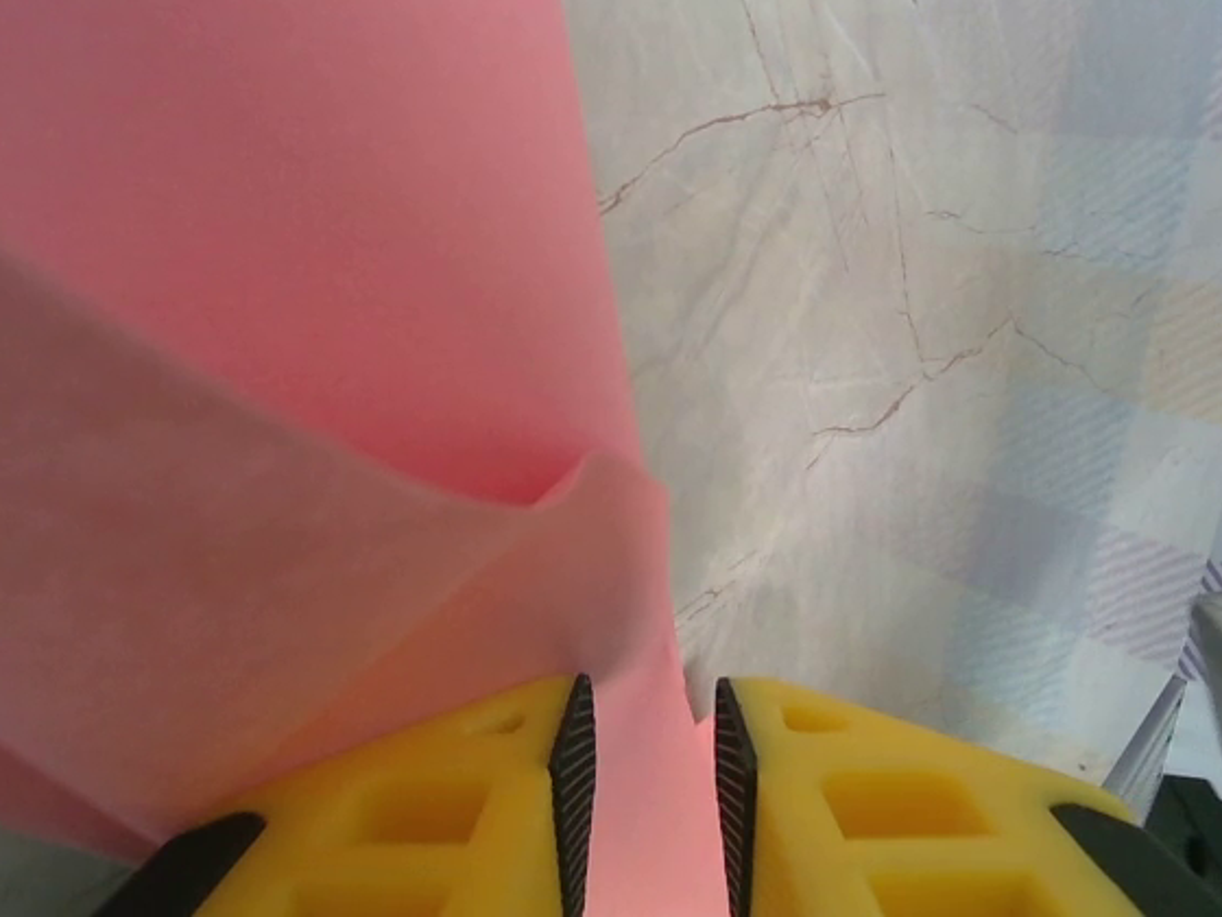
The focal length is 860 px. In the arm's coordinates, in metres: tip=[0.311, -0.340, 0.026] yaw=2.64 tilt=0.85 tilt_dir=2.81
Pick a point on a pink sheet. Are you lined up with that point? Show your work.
Pink sheet: pixel (271, 108)
Spot straight below the gripper: (603, 692)
Offset right in the picture ≈ -0.028 m
Offset up in the picture ≈ 0.063 m
Picture right, in the arm's axes = (cos(yaw), sin(yaw)) = (cos(2.64), sin(2.64)) = (-0.877, 0.481)
Picture up, in the arm's axes = (-sin(yaw), cos(yaw)) = (-0.481, -0.877)
Move = offset right × picture right + offset up × picture up = -0.028 × (-0.877, 0.481) + 0.063 × (-0.481, -0.877) = (-0.006, -0.069) m
Goal = tip + move = (0.311, -0.340) + (-0.006, -0.069) = (0.305, -0.409) m
Length of the move = √((-0.006)² + (-0.069)²) = 0.069 m
Lined up (within 0.02 m)? 0.069 ≥ 0.02, so no
